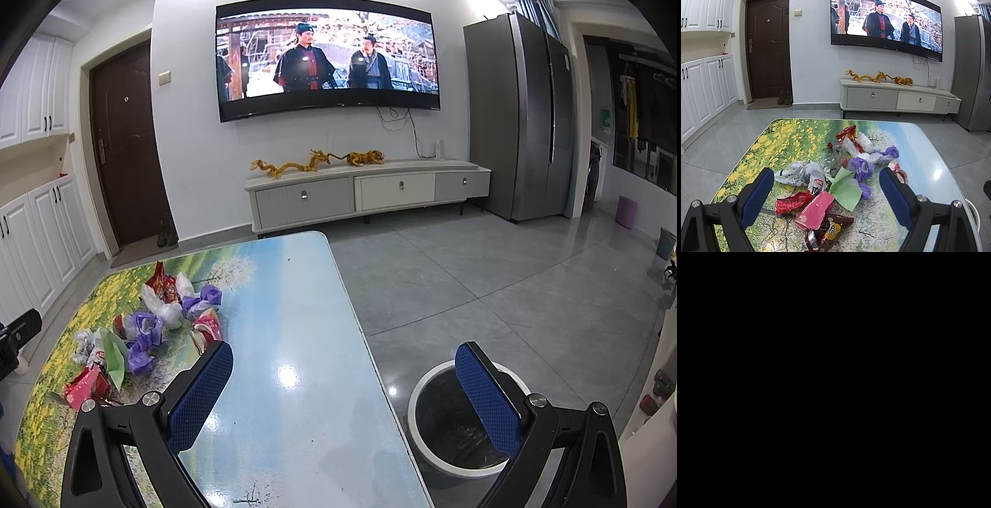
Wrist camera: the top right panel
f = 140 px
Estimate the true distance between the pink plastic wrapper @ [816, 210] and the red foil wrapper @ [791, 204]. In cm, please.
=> I'd say 5.0 centimeters.
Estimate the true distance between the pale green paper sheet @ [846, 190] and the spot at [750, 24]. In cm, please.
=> I'd say 279.2 centimeters.
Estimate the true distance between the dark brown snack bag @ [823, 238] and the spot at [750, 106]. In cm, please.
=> I'd say 236.4 centimeters.
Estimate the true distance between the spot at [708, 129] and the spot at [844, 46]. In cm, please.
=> I'd say 204.8 centimeters.
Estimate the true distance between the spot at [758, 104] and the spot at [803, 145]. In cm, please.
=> I'd say 205.8 centimeters.
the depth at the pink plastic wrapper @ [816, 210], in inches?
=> Estimated at 7.6 inches.
